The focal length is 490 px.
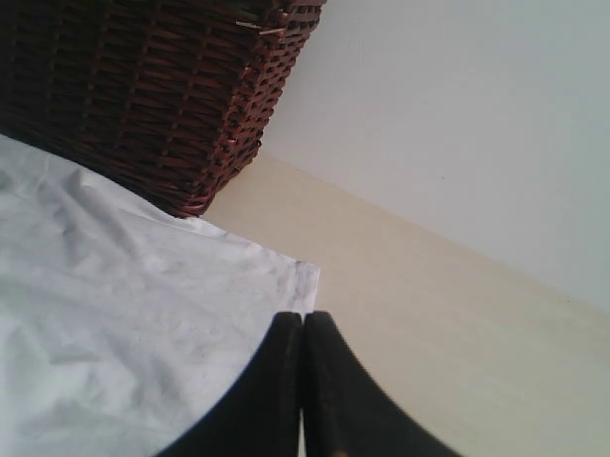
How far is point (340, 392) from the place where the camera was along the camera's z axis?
0.269 ft

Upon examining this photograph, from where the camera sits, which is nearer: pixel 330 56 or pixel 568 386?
pixel 568 386

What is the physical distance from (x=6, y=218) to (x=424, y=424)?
13.96 inches

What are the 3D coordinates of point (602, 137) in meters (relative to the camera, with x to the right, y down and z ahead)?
(0.348, -0.107, 0.578)

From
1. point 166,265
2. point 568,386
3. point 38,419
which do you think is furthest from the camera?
point 568,386

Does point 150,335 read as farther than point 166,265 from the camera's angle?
No

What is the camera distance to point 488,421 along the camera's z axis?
1.365 ft

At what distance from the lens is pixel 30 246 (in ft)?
1.18

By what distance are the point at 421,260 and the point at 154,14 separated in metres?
0.40

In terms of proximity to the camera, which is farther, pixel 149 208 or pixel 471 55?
pixel 471 55

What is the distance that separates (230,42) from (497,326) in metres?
0.41

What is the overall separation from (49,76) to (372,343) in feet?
1.20

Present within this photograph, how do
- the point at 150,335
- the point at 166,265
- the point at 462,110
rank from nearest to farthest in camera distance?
1. the point at 150,335
2. the point at 166,265
3. the point at 462,110

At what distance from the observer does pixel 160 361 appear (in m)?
0.33

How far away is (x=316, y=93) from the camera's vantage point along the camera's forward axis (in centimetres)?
63.0

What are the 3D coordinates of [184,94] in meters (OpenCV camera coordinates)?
(-0.101, -0.113, 0.407)

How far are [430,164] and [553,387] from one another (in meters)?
0.29

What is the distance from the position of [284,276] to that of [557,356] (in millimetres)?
323

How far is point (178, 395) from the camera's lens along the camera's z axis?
1.038ft

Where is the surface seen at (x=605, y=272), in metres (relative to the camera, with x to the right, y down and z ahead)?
(0.398, 0.057, 0.661)

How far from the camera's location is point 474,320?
21.23 inches

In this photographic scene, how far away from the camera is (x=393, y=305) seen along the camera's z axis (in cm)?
49.9

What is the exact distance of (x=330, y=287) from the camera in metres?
0.48
